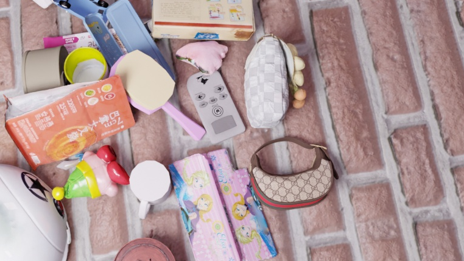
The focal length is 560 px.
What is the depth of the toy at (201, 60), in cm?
115.0
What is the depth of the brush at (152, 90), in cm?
109.8
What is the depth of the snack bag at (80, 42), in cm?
118.1
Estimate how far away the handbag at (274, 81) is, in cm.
110.0
